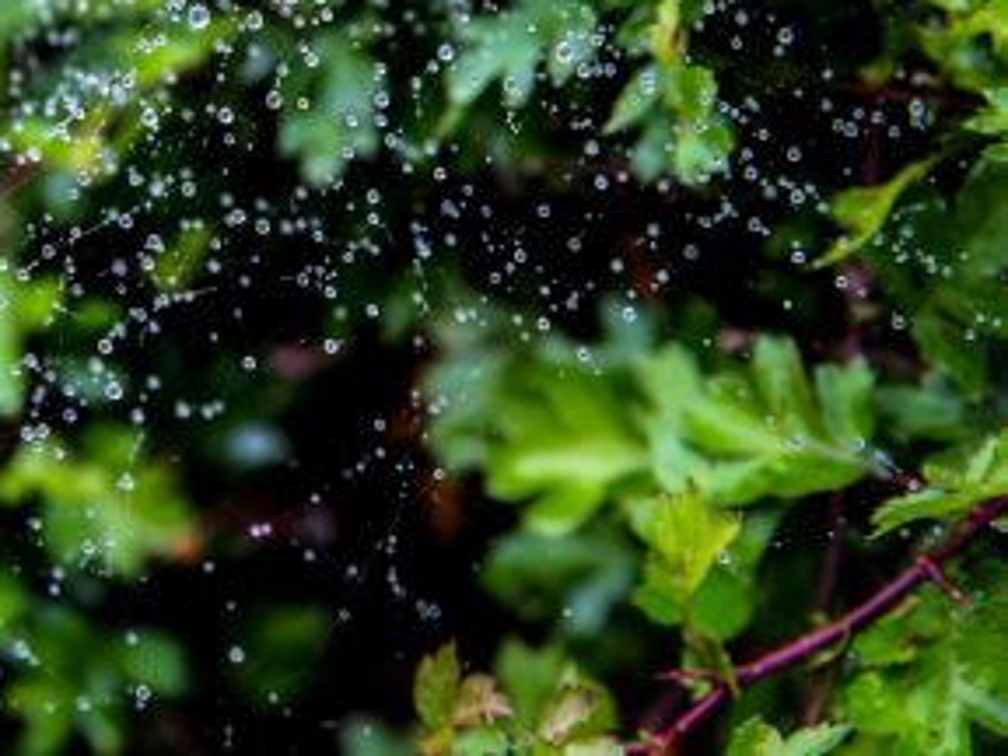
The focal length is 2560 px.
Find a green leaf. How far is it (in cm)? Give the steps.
Location: (761, 425)
Opposite edges: (663, 414), (869, 432)
Apparent span = √((869 − 663)² + (432 − 414)²) = 207 px
Physical span ≈ 3.6 cm
Depth = focal length × physical span ÷ apparent span = 2560 × 3.6 ÷ 207 = 44.5 cm
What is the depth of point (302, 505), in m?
0.507
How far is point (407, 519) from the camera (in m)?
0.496
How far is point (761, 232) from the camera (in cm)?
47.0
